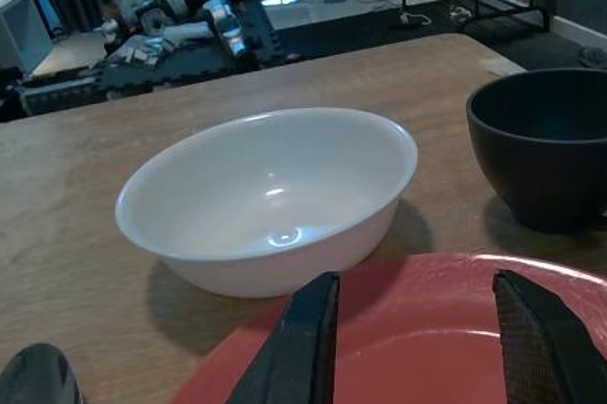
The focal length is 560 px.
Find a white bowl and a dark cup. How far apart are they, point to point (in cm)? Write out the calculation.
White bowl: at (269, 200), depth ≈ 34.1 cm
Dark cup: at (530, 141), depth ≈ 25.3 cm
Gap across the image ≈ 13.4 cm
Depth gap = 34.1 − 25.3 = 8.8 cm
Distance = √(gap across the image² + depth gap²) = √(13.4² + 8.8²) = 16.0 cm
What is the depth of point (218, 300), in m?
0.29
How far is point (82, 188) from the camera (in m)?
0.42
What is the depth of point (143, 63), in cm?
153.0
